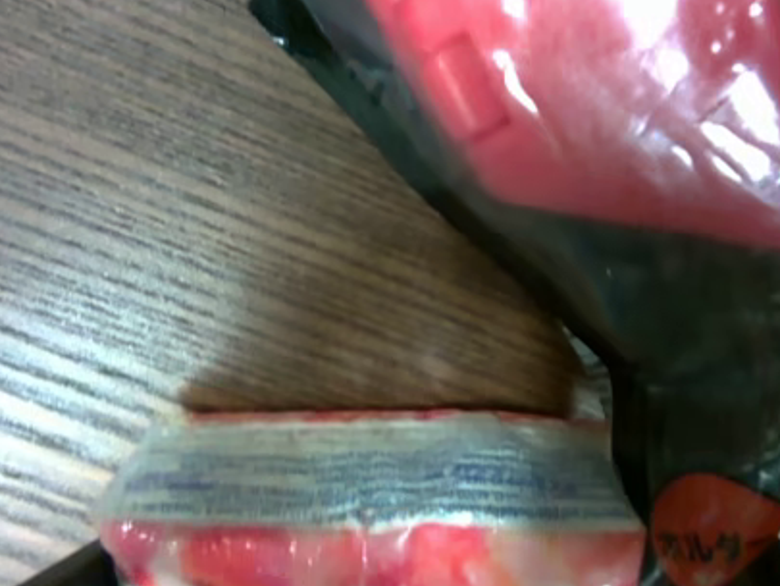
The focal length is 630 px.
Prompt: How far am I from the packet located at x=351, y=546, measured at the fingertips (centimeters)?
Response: 2.7

